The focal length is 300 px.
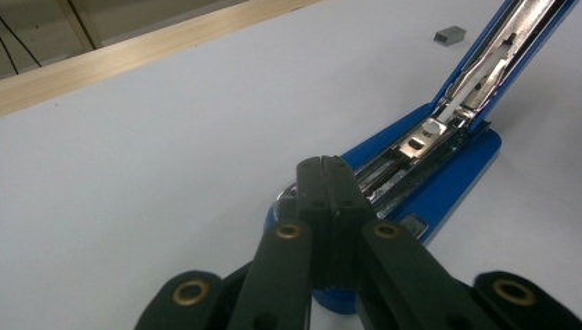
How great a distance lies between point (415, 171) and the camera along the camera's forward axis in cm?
12.8

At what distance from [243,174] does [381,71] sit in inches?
5.39

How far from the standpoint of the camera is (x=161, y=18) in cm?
128.2

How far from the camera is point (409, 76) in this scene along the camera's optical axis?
0.222 m

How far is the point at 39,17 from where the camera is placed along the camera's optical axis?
39.23 inches

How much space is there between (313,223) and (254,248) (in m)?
0.059

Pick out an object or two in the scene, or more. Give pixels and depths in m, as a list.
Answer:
- magazine channel (413, 147): 0.132 m
- small staple block (451, 35): 0.250 m

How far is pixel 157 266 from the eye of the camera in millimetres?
128

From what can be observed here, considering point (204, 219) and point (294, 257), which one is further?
point (204, 219)

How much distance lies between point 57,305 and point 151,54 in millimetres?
239

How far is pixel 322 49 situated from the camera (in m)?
0.249

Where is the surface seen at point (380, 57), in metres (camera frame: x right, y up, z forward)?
(0.071, 0.086, 0.239)

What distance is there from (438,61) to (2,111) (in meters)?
0.340

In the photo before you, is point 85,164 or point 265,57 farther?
point 265,57

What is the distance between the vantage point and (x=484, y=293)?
56mm

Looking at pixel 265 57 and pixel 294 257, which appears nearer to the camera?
pixel 294 257

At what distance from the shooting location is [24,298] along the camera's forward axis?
4.69 inches

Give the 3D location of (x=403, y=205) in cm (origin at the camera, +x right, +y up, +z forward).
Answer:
(4.9, -1.8, 12.9)
